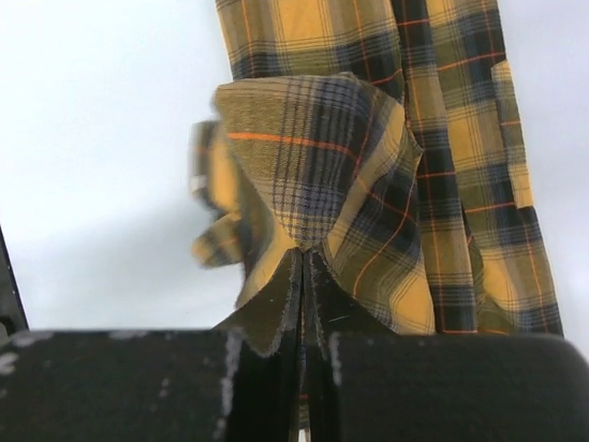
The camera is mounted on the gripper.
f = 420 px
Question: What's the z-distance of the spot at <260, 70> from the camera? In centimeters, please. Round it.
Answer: 36 cm

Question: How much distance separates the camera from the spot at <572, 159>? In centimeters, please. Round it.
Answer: 40 cm

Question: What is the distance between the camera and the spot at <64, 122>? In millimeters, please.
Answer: 389 mm

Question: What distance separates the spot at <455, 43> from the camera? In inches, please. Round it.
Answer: 15 in

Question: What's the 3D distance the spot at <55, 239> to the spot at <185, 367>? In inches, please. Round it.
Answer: 17 in

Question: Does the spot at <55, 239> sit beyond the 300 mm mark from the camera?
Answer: yes

